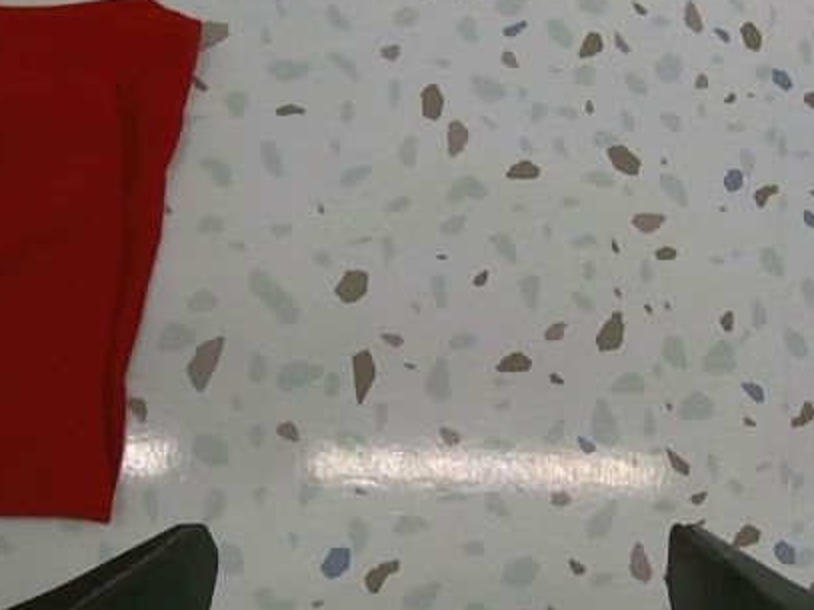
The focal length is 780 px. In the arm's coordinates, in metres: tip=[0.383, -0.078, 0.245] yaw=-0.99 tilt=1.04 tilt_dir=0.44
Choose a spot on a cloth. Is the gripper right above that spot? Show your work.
Cloth: pixel (3, 139)
Spot straight below the gripper: (337, 549)
Offset right in the image ~ -0.148 m
Offset up in the image ~ 0.168 m
Image right, in the arm's axes = (cos(yaw), sin(yaw)) = (cos(-0.99), sin(-0.99)) = (0.549, -0.836)
Image up, in the arm's axes = (-sin(yaw), cos(yaw)) = (0.836, 0.549)
Move = offset right * image right + offset up * image up = -0.148 * (0.549, -0.836) + 0.168 * (0.836, 0.549) = (0.059, 0.216) m
New position = tip + move = (0.383, -0.078) + (0.059, 0.216) = (0.442, 0.138) m
Length of the move = sqrt(0.059**2 + 0.216**2) = 0.224 m
Lined up (within 0.02 m)? 0.224 >= 0.02, so no
